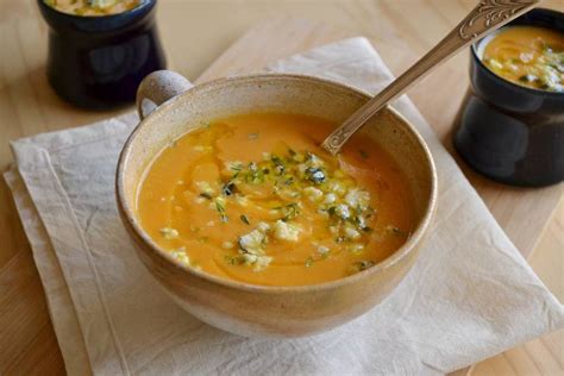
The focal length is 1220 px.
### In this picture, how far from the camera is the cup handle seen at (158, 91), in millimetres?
543 millimetres.

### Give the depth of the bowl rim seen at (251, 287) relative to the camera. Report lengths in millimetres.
About 454 millimetres from the camera.

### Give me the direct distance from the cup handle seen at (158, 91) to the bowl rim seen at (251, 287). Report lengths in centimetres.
They're about 12.8 centimetres apart.

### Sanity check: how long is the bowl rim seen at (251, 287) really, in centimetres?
Best guess, 12.5 centimetres.

